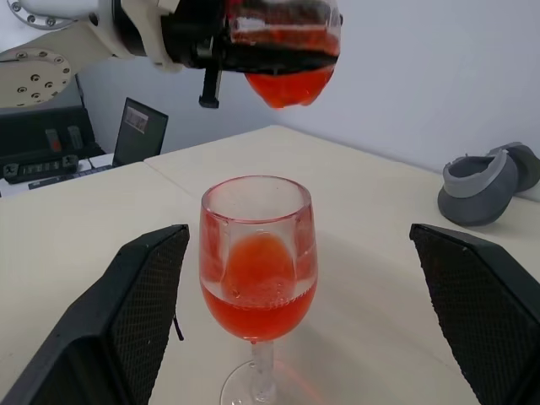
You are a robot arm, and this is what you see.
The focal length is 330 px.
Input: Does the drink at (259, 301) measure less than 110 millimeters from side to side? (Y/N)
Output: Y
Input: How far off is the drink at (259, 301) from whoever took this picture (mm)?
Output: 172 millimeters
